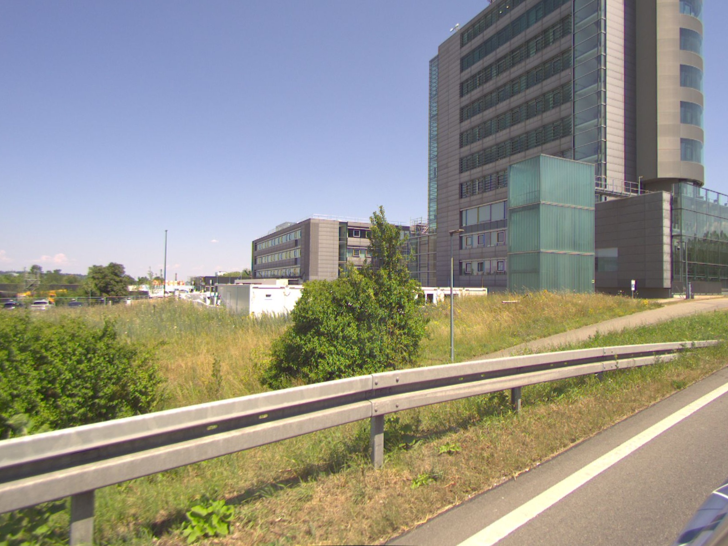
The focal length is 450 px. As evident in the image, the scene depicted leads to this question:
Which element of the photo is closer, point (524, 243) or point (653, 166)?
point (524, 243)

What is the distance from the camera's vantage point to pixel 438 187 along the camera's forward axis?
68410 mm

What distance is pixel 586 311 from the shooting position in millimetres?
27067

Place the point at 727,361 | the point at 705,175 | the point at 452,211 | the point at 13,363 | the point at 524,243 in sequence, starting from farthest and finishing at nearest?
the point at 452,211, the point at 705,175, the point at 524,243, the point at 13,363, the point at 727,361

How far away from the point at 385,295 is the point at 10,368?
1070 cm

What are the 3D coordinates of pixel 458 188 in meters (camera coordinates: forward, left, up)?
(63.99, -13.42, 11.49)

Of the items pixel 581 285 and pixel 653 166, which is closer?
pixel 581 285

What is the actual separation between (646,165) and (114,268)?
77.3 metres

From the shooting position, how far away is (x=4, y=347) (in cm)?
1032

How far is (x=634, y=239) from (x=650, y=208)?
282cm

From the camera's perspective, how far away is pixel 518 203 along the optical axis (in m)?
34.7

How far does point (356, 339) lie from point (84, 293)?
73713 mm

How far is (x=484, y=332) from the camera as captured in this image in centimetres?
2251

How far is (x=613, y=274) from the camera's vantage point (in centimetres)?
4134

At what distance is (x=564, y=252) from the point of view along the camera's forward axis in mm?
33638

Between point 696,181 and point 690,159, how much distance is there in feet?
21.5

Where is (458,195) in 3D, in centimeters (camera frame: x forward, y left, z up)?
(6388, -1342, 1050)

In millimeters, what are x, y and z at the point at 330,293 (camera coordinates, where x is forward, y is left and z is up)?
(15968, 1202, -710)

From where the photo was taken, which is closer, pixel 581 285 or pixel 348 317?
pixel 348 317

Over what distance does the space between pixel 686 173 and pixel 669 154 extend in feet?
7.51

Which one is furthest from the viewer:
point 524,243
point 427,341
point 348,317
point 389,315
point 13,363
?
point 524,243

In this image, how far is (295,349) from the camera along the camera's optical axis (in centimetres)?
1505

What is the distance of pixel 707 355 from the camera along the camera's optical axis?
7.88 metres
